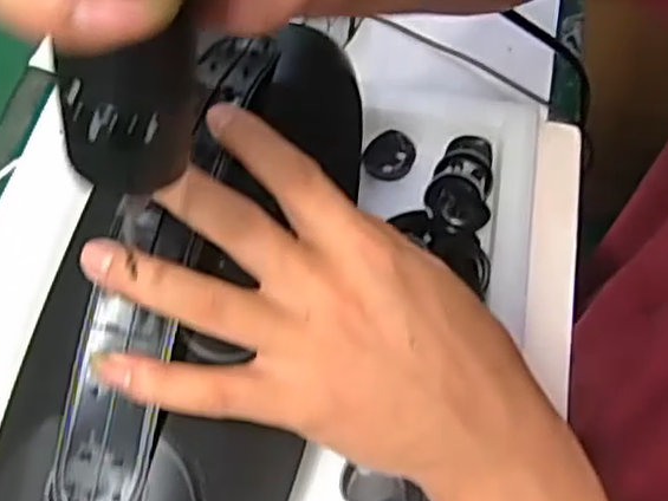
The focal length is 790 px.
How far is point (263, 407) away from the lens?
0.285 meters

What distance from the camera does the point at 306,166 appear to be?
303 mm

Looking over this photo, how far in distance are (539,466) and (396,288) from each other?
8.4 cm

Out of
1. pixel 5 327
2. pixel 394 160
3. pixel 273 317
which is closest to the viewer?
pixel 273 317

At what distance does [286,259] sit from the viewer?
11.43 inches

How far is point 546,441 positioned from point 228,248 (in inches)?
5.49

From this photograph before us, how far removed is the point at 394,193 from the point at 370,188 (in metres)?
0.015

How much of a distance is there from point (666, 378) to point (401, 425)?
13.1 centimetres

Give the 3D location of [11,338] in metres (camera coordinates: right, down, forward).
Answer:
(-0.179, 0.049, 0.439)

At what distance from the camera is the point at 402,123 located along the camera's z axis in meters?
0.505

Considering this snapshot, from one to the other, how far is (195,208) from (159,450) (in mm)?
92

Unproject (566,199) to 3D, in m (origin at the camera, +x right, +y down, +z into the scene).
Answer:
(0.157, -0.035, 0.533)

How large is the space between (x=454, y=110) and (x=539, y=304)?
137 mm

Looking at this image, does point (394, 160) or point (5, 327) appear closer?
point (5, 327)

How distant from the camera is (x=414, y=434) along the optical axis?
11.34 inches

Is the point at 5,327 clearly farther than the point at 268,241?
Yes

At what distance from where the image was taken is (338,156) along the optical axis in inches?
19.26

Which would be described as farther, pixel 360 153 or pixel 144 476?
pixel 360 153

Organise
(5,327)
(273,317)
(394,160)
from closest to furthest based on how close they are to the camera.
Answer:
(273,317)
(5,327)
(394,160)

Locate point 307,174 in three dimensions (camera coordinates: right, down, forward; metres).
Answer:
(-0.010, -0.029, 0.302)

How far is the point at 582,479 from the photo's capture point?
0.299 metres

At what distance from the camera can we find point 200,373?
284 mm

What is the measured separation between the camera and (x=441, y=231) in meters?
0.469
